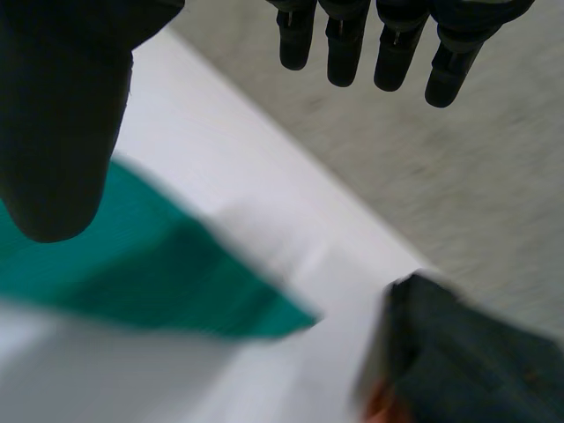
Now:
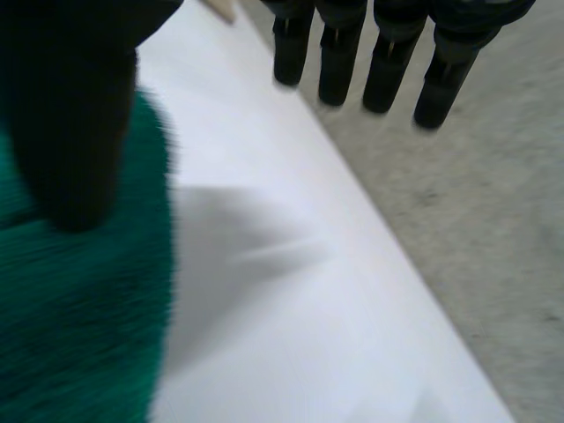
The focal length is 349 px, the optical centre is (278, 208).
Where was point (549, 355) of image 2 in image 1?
[422, 197]
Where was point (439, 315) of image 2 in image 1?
[343, 194]
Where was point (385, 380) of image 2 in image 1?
[299, 246]
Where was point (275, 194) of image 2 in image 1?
[179, 137]
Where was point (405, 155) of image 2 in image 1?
[286, 72]
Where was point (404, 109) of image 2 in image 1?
[273, 31]
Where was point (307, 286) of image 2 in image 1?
[223, 199]
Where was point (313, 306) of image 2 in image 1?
[231, 211]
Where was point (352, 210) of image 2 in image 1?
[252, 132]
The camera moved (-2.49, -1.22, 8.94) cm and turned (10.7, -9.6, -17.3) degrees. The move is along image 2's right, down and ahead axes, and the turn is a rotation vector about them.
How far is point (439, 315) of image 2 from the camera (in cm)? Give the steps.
In image 1: (343, 194)
Lens distortion: small
Corrected for the turn = (343, 194) rotated by (-10.7, 9.6, 17.3) degrees = (398, 290)
Disparity in x = 398 − 439 = -41 px
Pixels from centre = 398 − 278 = 120 px
Depth = (focal length × move right − pixels from centre × move ahead) / disparity = (349 × (-2.49) − 120 × 8.94) / (-41) = (-869.01 − 1072.8) / (-41) = -1941.81 / (-41) = 47.4 cm
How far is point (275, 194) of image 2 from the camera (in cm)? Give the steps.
In image 1: (179, 137)
Lens distortion: small
Corrected for the turn = (179, 137) rotated by (-10.7, 9.6, 17.3) degrees = (255, 187)
Disparity in x = 255 − 275 = -20 px
Pixels from centre = 255 − 278 = -23 px
Depth = (focal length × move right − pixels from centre × move ahead) / disparity = (349 × (-2.49) − (-23) × 8.94) / (-20) = (-869.01 − (-205.62)) / (-20) = -663.39 / (-20) = 33.2 cm
